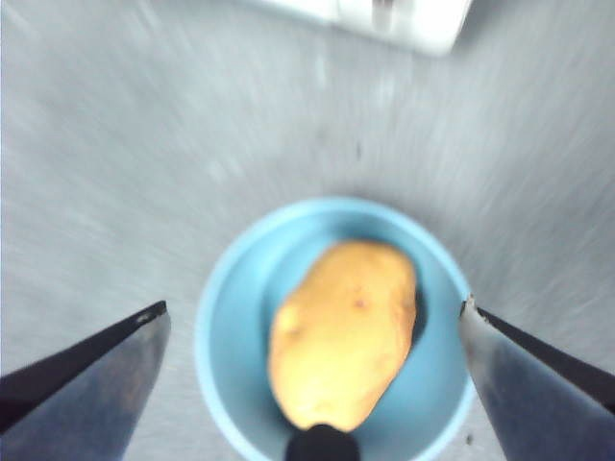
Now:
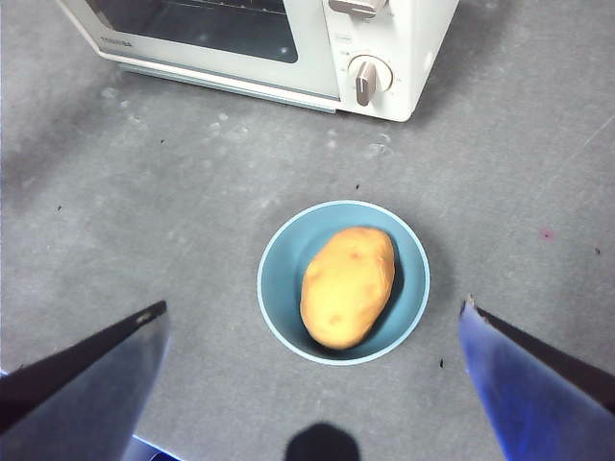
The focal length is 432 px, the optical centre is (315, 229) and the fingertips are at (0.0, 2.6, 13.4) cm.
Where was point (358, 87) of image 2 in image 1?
out of view
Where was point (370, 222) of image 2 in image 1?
[382, 232]
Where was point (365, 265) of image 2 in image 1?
[375, 322]
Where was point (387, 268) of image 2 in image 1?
[407, 319]
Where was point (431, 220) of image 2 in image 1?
[471, 216]
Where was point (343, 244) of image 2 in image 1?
[341, 281]
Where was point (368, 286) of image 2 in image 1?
[378, 358]
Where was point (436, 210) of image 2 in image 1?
[478, 200]
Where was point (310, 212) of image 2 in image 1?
[291, 219]
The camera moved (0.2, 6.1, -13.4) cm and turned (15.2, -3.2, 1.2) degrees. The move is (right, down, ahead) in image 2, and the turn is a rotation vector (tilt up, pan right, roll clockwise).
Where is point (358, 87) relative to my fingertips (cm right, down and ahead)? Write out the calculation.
In image 1: out of view, so can't triangulate
Depth ≈ 33.7 cm
Right of the camera = (x − centre x) × depth / focal length = (358 − 315) × 33.7 / 432 = 3.4 cm
Down from the camera = (y − centre y) × depth / focal length = (87 − 229) × 33.7 / 432 = -11.1 cm
Offset = (right, down, depth) − fingertips = (3.4, -11.1, 33.7) − (0.0, 2.6, 13.4) = (3.4, -13.7, 20.3) cm
Between the fingers? no
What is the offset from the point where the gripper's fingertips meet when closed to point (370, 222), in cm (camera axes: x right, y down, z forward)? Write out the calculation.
In image 1: (382, 232)
Lens distortion: small
Corrected for the turn = (382, 232) rotated by (-15.2, 3.2, -1.2) degrees = (411, 349)
Shift in y = 349 − 222 = 127 px
Pixels from centre = 349 − 229 = 120 px
Depth = (focal length × move down − pixels from centre × move ahead) / shift = (432 × 6.1 − 120 × (-13.4)) / 127 = (2635.2 − (-1608)) / 127 = 4243.2 / 127 = 33.4 cm
Right of the camera = (x − centre x) × depth / focal length = (370 − 315) × 33.4 / 432 = 4.3 cm
Down from the camera = (y − centre y) × depth / focal length = (222 − 229) × 33.4 / 432 = -0.5 cm
Offset = (right, down, depth) − fingertips = (4.3, -0.5, 33.4) − (0.0, 2.6, 13.4) = (4.3, -3.1, 20.0) cm
Between the fingers? no
